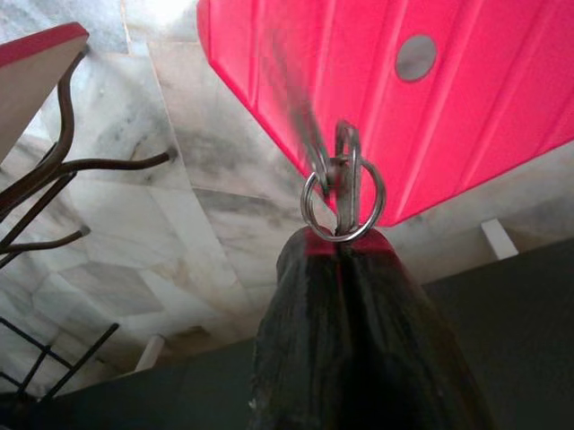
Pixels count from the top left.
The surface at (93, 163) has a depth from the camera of 0.678 m.
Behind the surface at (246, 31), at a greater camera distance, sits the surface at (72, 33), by 0.198 m.
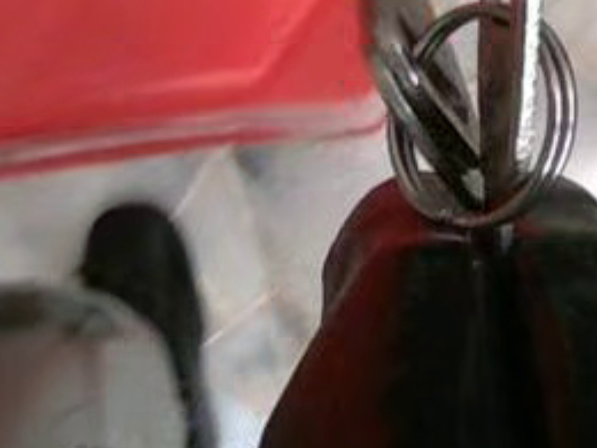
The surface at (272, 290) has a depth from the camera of 0.634 m.
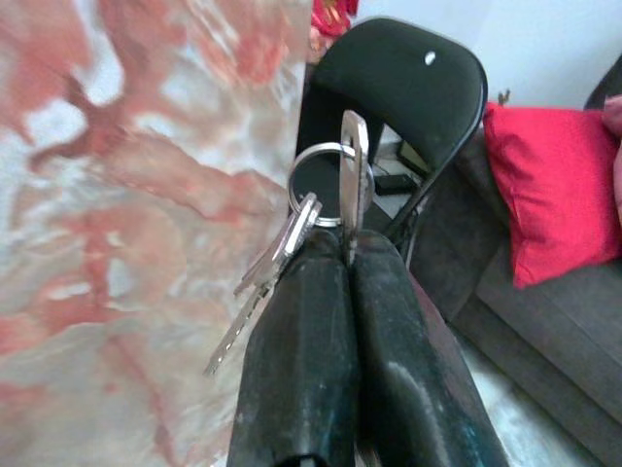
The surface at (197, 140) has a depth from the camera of 0.260 m.
